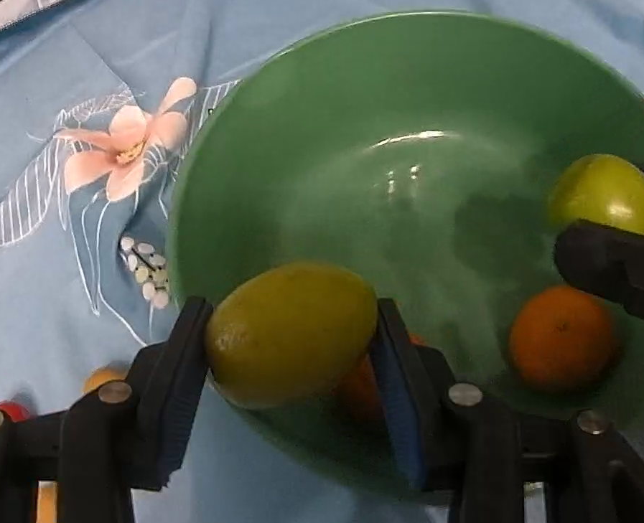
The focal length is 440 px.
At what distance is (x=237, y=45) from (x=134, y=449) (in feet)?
1.04

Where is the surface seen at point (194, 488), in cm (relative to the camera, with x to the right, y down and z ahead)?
(-5.3, 10.2, 17.0)

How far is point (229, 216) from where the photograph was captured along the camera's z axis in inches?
7.15

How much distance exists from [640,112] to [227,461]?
22.7 cm

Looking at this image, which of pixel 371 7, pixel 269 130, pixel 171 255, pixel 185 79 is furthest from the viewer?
pixel 371 7

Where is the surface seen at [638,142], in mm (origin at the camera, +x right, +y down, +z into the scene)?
(142, -47, 154)

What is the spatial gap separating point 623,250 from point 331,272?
0.07m

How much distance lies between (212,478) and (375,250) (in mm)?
132

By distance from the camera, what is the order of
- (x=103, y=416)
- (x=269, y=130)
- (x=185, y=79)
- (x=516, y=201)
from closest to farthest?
(x=103, y=416)
(x=269, y=130)
(x=516, y=201)
(x=185, y=79)

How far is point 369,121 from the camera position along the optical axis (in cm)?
22.7

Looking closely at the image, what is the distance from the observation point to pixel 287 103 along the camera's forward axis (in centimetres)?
19.7

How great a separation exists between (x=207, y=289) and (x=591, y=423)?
123mm

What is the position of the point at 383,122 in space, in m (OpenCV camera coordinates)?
(0.034, -0.075, 0.230)

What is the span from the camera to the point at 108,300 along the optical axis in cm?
21.1

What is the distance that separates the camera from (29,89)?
1.062ft

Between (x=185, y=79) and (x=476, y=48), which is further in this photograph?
(x=185, y=79)

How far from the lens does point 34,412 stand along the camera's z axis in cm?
19.3

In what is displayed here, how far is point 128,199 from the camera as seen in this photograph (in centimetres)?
20.4

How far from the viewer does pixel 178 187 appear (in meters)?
0.15

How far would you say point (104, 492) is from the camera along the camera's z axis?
5.3 cm

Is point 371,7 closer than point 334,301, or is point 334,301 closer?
point 334,301
